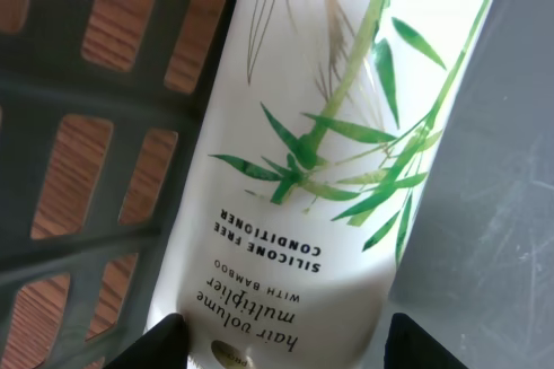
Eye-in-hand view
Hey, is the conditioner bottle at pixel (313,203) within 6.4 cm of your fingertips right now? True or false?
true
